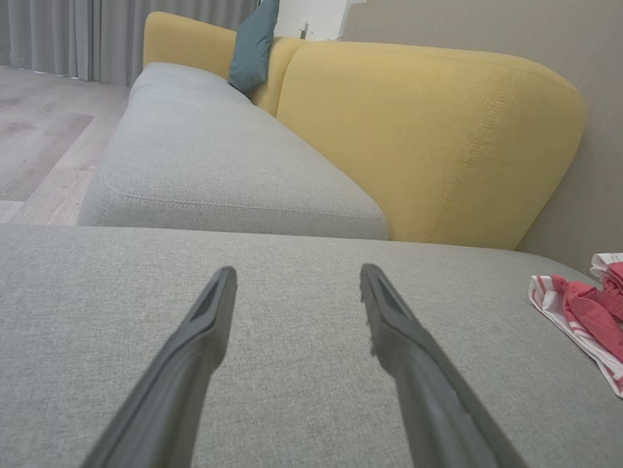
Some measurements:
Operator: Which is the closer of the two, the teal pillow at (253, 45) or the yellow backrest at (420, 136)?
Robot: The yellow backrest.
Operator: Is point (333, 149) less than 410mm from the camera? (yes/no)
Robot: No.
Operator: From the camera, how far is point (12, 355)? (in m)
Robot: 0.157m.
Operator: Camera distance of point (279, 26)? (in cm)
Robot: 250.1cm.
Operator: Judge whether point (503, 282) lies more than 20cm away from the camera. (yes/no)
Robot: Yes.
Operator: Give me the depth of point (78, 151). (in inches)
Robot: 52.9in.
